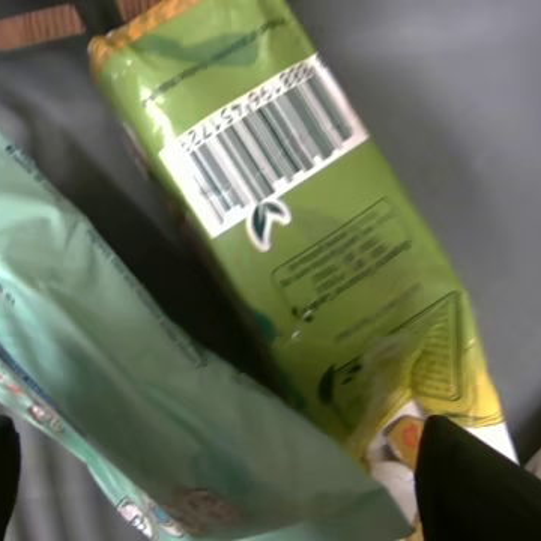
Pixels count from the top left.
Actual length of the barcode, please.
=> about 35 millimetres
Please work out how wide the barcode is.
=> about 19 millimetres
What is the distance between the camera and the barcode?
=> about 88 millimetres
